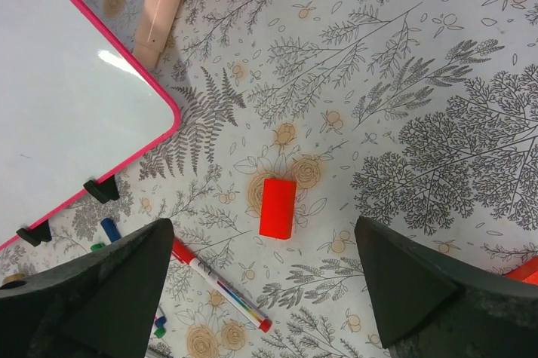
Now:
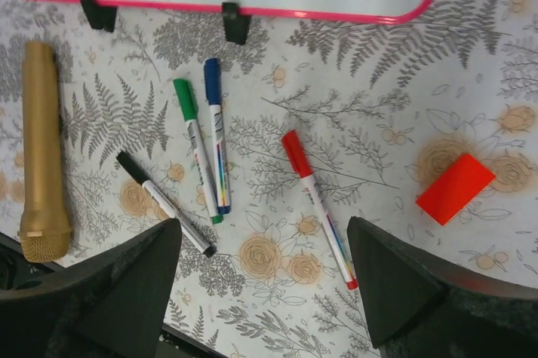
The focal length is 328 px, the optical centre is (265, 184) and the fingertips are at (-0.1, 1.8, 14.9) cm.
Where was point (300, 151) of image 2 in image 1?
[181, 246]
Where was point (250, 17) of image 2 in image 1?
[113, 179]
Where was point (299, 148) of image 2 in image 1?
[180, 244]
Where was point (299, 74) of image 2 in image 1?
[156, 194]
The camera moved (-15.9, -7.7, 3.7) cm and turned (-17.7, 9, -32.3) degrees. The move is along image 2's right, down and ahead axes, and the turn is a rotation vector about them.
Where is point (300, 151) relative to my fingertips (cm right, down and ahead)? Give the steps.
Same point in image 1: (181, 246)
Lens distortion: small
With the camera's turn undone = (181, 246) rotated by (17.7, -9, 32.3) degrees = (131, 76)
Parallax in x = 131 - 300 = -169 px
Pixels from centre = 131 - 265 = -134 px
Depth = (focal length * move right - pixels from centre * move ahead) / parallax = (328 * (-15.9) - (-134) * 3.7) / (-169) = (-5215.2 - (-495.8)) / (-169) = -4719.4 / (-169) = 27.9 cm
Right of the camera = (x - centre x) * depth / focal length = (300 - 265) * 27.9 / 328 = 3.0 cm
Down from the camera = (y - centre y) * depth / focal length = (151 - 184) * 27.9 / 328 = -2.8 cm
From the fingertips = (right, down, depth) - fingertips = (3.0, -2.8, 27.9) - (-0.1, 1.8, 14.9) = (3.1, -4.6, 13.0) cm
Would closing now pinch that exact spot? no
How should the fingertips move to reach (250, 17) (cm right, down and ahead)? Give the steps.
Same point in image 1: (113, 179)
Lens distortion: small
With the camera's turn undone = (113, 179) rotated by (17.7, -9, 32.3) degrees = (91, -42)
Parallax in x = 91 - 250 = -159 px
Pixels from centre = 91 - 265 = -174 px
Depth = (focal length * move right - pixels from centre * move ahead) / parallax = (328 * (-15.9) - (-174) * 3.7) / (-159) = (-5215.2 - (-643.8)) / (-159) = -4571.4 / (-159) = 28.8 cm
Right of the camera: about -1.4 cm
Down from the camera: about -14.8 cm
From the fingertips = (right, down, depth) - fingertips = (-1.4, -14.8, 28.8) - (-0.1, 1.8, 14.9) = (-1.3, -16.6, 13.9) cm
Would closing now pinch that exact spot? no
